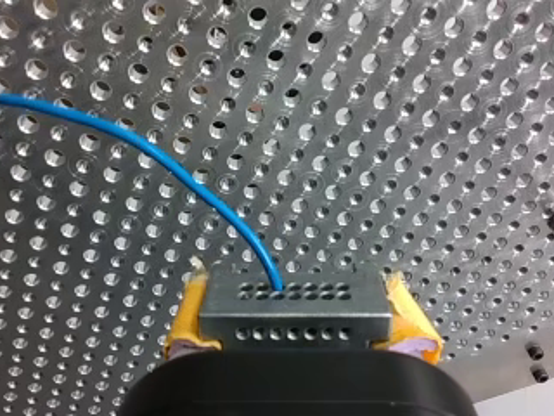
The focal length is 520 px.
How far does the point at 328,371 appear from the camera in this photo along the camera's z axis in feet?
0.265

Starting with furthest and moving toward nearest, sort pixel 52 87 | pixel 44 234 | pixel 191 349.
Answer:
1. pixel 44 234
2. pixel 52 87
3. pixel 191 349

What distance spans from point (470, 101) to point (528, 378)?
24.8 cm

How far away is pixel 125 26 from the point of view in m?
0.231

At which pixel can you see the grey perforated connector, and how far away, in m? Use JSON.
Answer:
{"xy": [296, 305], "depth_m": 0.112}

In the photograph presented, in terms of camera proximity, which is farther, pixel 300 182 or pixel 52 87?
pixel 300 182

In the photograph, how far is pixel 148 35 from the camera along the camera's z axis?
0.767ft

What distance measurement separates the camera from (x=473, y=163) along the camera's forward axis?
11.18 inches

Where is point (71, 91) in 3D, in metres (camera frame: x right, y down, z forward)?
(-0.095, -0.054, 0.245)

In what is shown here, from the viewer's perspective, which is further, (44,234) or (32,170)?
(44,234)

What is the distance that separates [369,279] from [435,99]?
0.546 ft

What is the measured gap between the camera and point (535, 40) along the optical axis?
0.248 m

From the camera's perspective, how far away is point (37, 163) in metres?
0.264

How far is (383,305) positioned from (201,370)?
0.151 ft

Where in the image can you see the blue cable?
(134,137)

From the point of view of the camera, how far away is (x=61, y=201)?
0.278 metres

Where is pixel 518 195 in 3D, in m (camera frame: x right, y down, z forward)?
(0.138, -0.007, 0.298)

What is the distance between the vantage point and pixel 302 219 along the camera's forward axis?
0.971 ft

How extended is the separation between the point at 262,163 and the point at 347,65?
66 mm
